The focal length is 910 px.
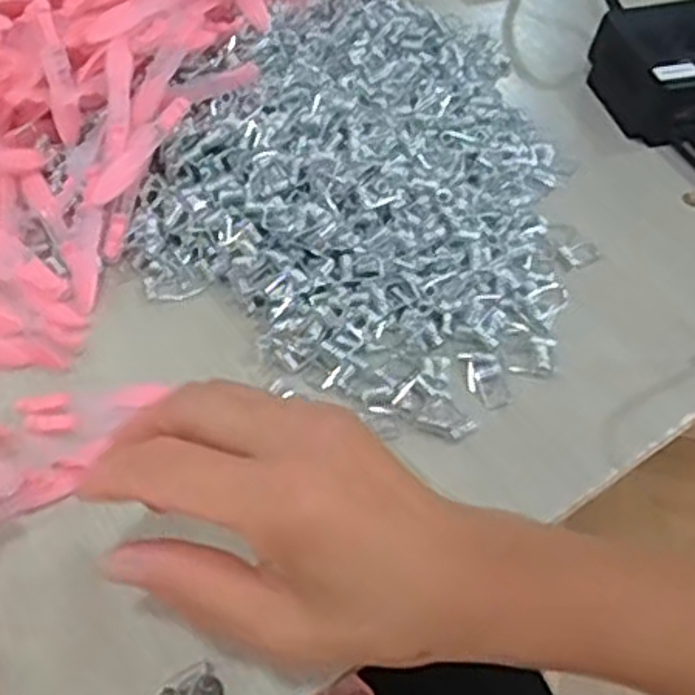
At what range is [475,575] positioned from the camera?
0.979ft

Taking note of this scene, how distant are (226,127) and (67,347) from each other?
14.8 cm

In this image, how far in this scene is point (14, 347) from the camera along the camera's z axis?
1.428 ft

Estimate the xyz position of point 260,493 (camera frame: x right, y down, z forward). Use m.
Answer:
(-0.026, 0.043, 0.276)

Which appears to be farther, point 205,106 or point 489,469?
point 205,106

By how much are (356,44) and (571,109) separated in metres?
0.142

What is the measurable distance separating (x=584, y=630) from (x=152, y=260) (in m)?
0.276

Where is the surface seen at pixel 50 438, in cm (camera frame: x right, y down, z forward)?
(-13.6, 4.2, 41.3)

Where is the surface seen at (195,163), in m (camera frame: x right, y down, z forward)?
(-0.083, -0.101, 0.489)

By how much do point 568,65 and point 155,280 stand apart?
0.316 meters

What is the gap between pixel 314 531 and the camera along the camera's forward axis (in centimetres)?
27.8

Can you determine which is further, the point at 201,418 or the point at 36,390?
the point at 36,390

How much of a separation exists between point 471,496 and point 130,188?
0.234m

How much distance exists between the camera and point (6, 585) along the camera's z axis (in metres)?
0.382

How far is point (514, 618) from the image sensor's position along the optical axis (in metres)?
0.300

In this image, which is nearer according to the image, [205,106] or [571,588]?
[571,588]

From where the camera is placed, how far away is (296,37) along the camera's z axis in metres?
0.545

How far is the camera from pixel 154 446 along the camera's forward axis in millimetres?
293

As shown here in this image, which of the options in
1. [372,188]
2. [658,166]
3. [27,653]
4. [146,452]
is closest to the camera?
[146,452]

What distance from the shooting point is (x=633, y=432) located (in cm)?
45.0

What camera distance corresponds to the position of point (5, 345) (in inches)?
17.08

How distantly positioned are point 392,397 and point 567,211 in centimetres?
16.5

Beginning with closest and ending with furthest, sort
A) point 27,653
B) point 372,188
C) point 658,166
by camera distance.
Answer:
point 27,653
point 372,188
point 658,166
